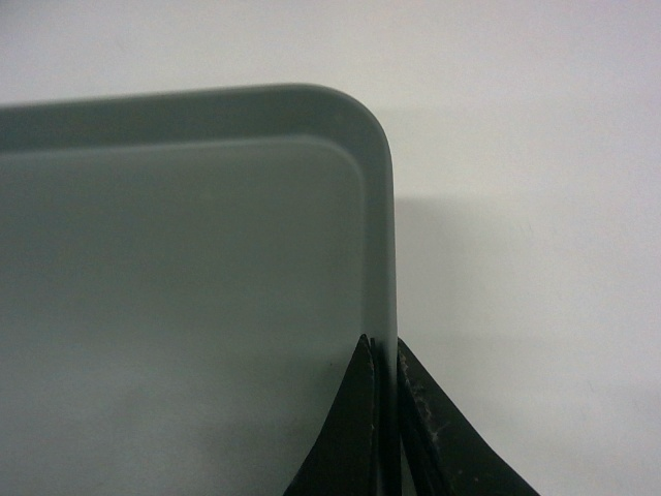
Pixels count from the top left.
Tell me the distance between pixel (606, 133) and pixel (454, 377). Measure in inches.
About 6.4 inches, straight-line.

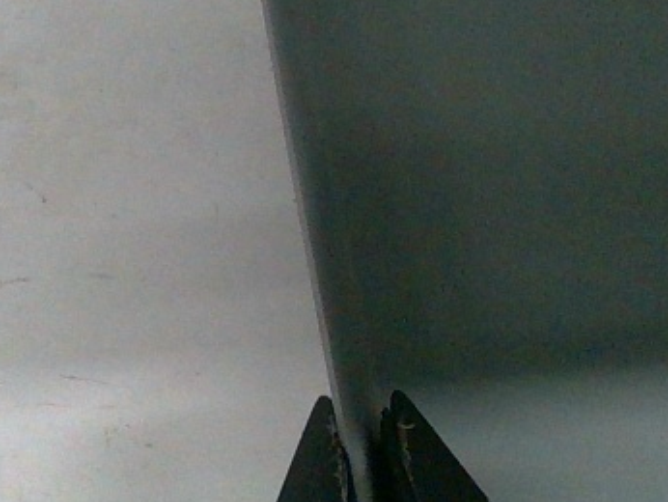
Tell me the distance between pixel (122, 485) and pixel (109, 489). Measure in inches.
About 0.1 inches, straight-line.

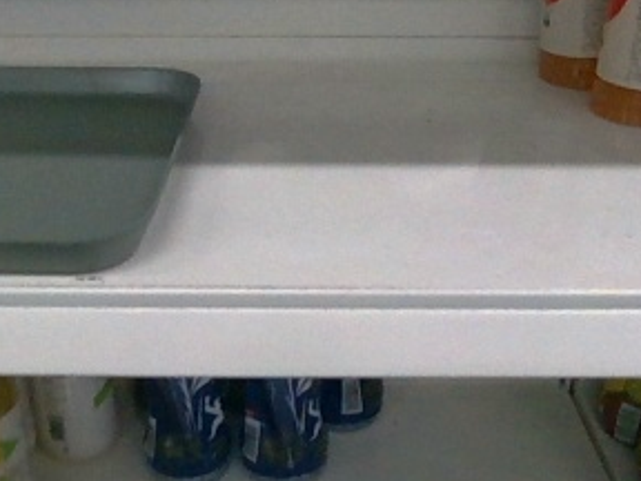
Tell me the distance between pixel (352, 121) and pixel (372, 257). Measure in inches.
About 7.2 inches, straight-line.

